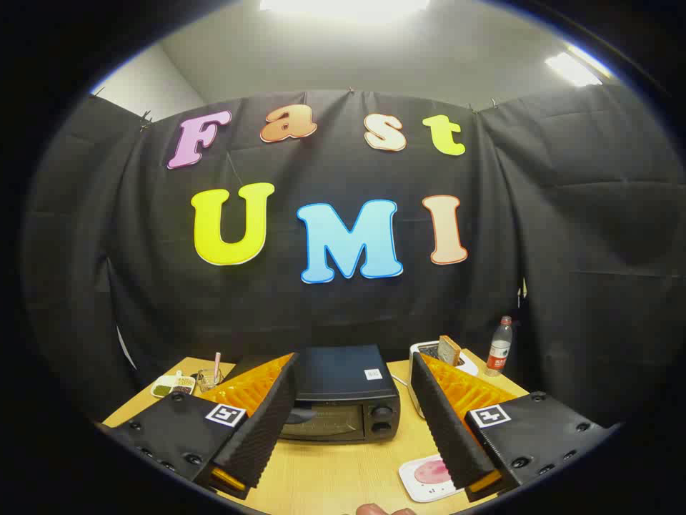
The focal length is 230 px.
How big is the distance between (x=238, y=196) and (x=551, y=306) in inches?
48.77

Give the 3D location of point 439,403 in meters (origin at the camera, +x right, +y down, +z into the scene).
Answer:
(0.042, 0.077, 0.077)

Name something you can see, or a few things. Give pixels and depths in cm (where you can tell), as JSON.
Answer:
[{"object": "table", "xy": [329, 472]}, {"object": "oven", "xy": [343, 393], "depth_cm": 31.6}, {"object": "toaster", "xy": [417, 380]}, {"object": "plate", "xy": [425, 478]}]

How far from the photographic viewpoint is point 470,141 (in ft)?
2.717

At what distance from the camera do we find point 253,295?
0.715m

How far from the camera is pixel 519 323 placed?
71.5 centimetres

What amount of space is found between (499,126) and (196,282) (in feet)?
4.998

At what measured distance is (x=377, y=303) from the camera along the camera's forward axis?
29.93 inches

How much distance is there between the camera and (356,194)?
77.2cm

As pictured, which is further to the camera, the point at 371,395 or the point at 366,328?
the point at 366,328

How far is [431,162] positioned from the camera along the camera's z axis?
81.7cm

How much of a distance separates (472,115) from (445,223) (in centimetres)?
79.3

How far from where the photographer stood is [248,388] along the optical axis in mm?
89

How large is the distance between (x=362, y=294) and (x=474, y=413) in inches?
27.71

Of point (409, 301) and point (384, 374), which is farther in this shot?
point (409, 301)

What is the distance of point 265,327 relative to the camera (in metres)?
0.714

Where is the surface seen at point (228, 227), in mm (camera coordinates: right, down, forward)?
(-396, -120, 716)
